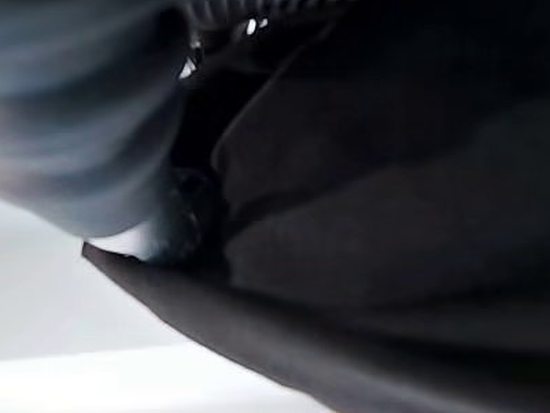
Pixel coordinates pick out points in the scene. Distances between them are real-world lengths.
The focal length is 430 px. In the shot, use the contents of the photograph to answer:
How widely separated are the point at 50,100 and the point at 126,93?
1.3 cm

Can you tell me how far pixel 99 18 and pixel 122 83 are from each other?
1.2 centimetres

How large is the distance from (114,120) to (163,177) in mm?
18

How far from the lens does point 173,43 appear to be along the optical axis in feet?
0.26

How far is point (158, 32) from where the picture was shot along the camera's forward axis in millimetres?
76

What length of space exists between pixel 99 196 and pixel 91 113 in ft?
0.06

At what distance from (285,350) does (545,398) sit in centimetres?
5.2

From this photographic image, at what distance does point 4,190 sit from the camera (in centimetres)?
7.9

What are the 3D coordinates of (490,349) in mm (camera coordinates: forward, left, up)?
(96, -45, -30)

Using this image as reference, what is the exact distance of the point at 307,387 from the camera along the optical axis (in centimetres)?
9.9

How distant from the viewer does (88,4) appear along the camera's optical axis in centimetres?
5.9

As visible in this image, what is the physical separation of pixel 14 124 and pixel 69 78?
0.038ft

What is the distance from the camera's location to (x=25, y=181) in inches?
3.05

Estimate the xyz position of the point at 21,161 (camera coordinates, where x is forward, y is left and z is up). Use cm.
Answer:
(7.2, 4.5, 0.8)

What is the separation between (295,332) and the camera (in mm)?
93

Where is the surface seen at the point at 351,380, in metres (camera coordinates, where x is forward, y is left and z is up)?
(0.097, -0.017, -0.039)

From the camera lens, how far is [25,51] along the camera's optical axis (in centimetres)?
5.8

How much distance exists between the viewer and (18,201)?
0.263 feet
